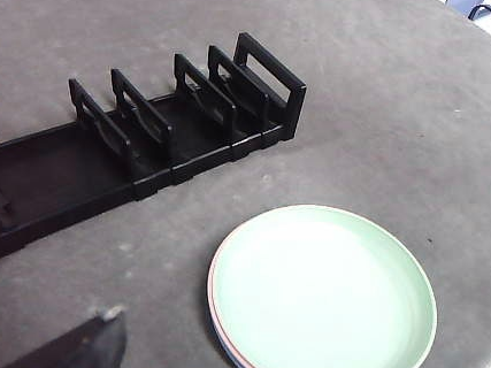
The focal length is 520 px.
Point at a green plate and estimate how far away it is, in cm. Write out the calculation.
Position in the image: (323, 300)
Edge pixels: (218, 249), (427, 353)
Apparent size = sqrt((427 - 218)**2 + (353 - 249)**2) = 233 px
Real size ~ 20.8 cm
Depth = focal length * real size / apparent size = 520 * 20.8 / 233 = 46.4 cm
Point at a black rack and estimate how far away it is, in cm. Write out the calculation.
Position in the image: (22, 189)
Edge pixels: (91, 97), (133, 199)
Apparent size = sqrt((133 - 91)**2 + (199 - 97)**2) = 110 px
Real size ~ 10.6 cm
Depth = focal length * real size / apparent size = 520 * 10.6 / 110 = 50.1 cm
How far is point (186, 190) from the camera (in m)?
0.554
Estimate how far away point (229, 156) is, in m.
0.593
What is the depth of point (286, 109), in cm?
61.8
